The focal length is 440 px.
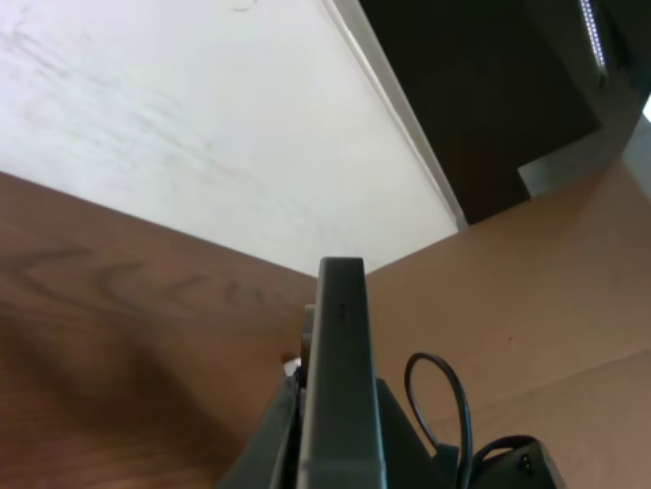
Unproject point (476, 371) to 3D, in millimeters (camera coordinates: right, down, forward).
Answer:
(356, 299, 1018)

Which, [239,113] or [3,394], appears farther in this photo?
[239,113]

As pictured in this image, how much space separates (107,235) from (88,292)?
0.288ft

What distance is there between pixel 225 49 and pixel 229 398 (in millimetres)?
446

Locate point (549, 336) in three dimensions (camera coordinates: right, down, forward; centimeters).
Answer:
(50.7, 20.7, 96.6)

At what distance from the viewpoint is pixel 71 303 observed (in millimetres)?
460

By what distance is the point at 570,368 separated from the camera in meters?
0.932

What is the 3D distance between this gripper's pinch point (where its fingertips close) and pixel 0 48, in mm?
395

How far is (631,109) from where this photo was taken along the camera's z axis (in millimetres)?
845

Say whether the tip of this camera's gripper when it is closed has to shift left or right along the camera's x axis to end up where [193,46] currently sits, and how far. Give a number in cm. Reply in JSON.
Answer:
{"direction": "left", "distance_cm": 12.0}

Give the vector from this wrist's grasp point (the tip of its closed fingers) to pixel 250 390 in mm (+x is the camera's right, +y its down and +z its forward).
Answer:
(-116, 185, 571)

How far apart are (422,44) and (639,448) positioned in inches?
34.86

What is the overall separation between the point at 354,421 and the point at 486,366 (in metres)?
1.046

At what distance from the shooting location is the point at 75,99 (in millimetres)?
404

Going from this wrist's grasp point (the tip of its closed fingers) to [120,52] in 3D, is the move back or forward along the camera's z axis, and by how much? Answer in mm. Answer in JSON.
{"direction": "forward", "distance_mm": 280}

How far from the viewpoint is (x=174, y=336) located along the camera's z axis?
1.886 ft

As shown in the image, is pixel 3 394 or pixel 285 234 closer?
pixel 3 394

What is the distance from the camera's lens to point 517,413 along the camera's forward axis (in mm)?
957

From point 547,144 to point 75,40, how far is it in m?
0.829

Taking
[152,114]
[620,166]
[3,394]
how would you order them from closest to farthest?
[3,394] → [152,114] → [620,166]

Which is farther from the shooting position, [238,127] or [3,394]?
[238,127]

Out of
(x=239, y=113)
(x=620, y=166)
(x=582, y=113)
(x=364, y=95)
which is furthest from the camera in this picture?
(x=620, y=166)

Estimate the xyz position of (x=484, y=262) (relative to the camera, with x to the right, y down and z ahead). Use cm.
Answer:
(39.4, 4.5, 107.0)

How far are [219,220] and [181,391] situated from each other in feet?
0.853

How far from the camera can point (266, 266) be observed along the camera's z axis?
0.895 metres

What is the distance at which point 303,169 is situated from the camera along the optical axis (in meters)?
0.624

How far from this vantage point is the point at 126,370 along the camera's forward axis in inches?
19.12
